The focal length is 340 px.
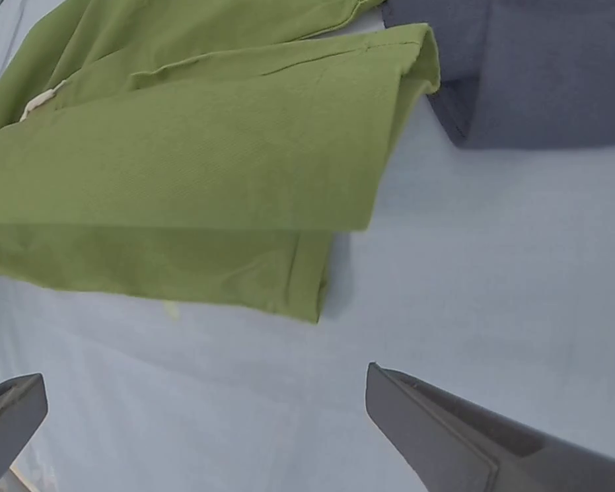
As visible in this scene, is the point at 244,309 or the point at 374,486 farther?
the point at 244,309

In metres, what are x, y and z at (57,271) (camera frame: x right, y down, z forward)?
(-0.176, 0.022, 0.201)

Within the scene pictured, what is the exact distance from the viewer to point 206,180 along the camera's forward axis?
104 millimetres

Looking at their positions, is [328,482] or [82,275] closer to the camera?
[328,482]

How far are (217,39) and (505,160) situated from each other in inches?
6.35

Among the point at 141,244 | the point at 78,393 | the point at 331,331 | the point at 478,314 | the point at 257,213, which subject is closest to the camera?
the point at 257,213

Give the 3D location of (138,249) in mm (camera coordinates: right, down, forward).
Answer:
(-93, 3, 175)

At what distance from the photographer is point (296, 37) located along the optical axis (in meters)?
0.161

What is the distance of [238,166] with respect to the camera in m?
0.102

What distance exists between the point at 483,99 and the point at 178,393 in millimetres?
200

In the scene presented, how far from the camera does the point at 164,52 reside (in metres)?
0.179

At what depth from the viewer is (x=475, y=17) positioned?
12.6 centimetres

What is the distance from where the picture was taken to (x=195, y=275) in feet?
0.548

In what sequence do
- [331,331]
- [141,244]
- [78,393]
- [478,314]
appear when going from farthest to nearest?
1. [78,393]
2. [141,244]
3. [331,331]
4. [478,314]

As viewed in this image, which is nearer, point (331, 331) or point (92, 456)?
point (331, 331)

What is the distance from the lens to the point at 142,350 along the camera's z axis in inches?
7.46

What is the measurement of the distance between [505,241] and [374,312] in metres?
0.058

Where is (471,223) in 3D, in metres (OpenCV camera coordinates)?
(0.065, -0.008, 0.135)

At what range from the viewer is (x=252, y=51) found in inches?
6.23

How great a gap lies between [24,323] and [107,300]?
5.58 inches

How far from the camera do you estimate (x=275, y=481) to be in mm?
150

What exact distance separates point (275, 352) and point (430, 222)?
88 mm

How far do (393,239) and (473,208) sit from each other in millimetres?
34
